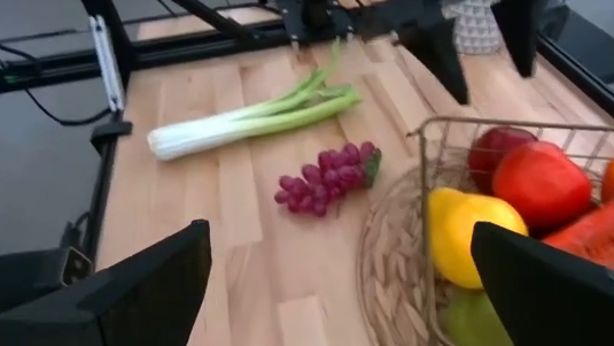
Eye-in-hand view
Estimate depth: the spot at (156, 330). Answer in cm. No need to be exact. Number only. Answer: 8
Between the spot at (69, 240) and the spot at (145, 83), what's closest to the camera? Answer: spot at (69, 240)
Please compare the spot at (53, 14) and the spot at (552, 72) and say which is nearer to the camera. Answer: spot at (552, 72)
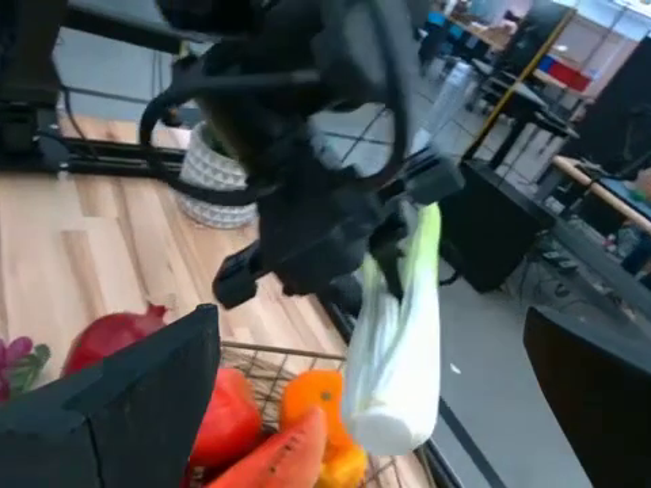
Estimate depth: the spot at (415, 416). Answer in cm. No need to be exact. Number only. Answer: 25
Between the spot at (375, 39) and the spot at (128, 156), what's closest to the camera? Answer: spot at (375, 39)
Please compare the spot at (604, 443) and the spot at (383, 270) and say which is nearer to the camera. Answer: spot at (604, 443)
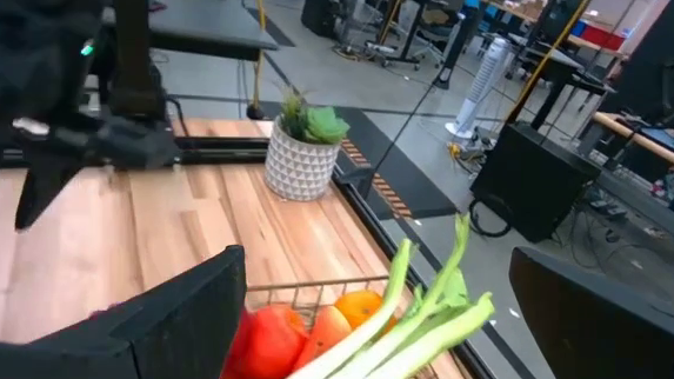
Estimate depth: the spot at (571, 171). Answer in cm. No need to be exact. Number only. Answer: 218
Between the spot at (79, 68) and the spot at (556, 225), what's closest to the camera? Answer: spot at (79, 68)
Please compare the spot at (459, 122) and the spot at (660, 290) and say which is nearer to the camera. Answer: spot at (660, 290)
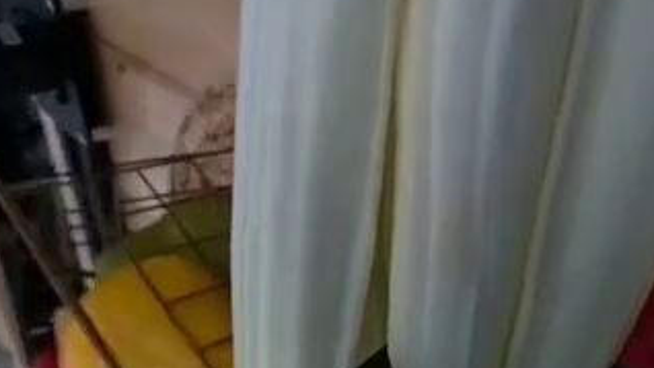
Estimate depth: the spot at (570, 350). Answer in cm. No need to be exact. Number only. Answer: 8
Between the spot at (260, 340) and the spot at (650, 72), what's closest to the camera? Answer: spot at (650, 72)
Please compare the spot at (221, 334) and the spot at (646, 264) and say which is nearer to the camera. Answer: spot at (646, 264)
